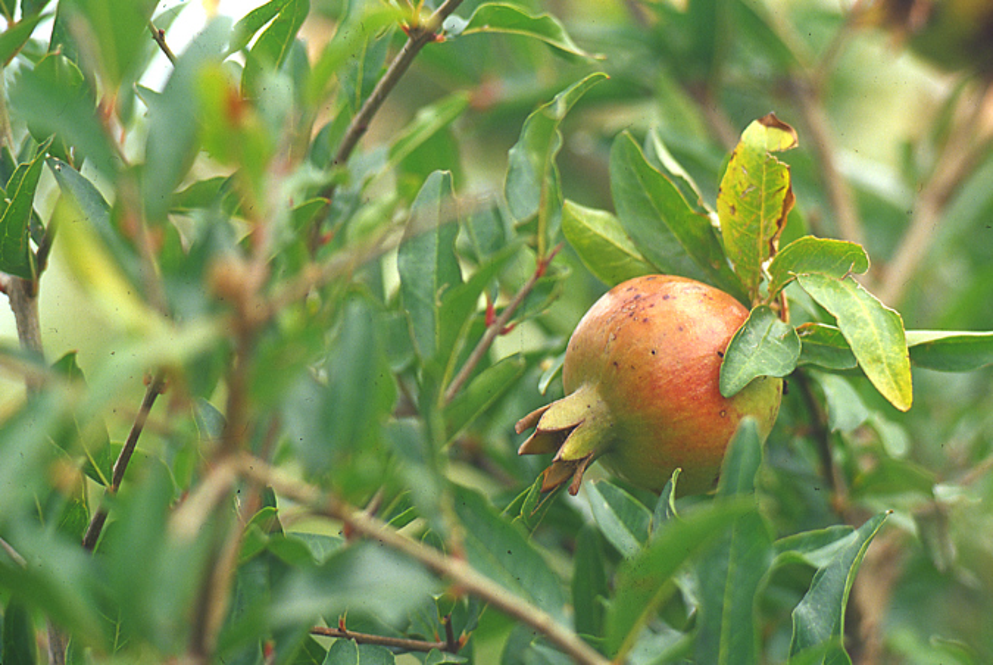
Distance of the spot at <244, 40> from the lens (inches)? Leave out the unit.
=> 16.0
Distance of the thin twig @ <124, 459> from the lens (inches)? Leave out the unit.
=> 14.6
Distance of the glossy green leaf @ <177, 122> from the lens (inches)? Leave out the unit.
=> 11.3
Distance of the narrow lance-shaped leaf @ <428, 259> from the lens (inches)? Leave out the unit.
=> 15.9
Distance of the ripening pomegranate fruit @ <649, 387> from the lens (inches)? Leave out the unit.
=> 15.0
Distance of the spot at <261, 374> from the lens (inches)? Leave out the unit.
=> 10.6
